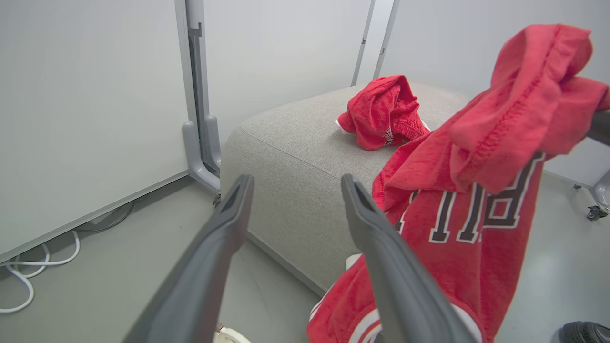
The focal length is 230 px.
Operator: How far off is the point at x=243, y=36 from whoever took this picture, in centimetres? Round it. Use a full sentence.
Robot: Looking through the camera, the point at x=243, y=36 is about 71 centimetres away.
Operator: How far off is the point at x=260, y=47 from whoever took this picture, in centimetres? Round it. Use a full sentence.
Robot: Looking through the camera, the point at x=260, y=47 is about 78 centimetres away.
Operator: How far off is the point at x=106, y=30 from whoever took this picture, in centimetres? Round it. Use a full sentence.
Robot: Looking through the camera, the point at x=106, y=30 is about 44 centimetres away.
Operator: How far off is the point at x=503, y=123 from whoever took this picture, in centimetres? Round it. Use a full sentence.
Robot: Looking through the camera, the point at x=503, y=123 is about 9 centimetres away.
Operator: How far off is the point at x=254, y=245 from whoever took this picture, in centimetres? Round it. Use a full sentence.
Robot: Looking through the camera, the point at x=254, y=245 is about 63 centimetres away.
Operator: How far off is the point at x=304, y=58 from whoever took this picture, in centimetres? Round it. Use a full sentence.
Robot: Looking through the camera, the point at x=304, y=58 is about 99 centimetres away.
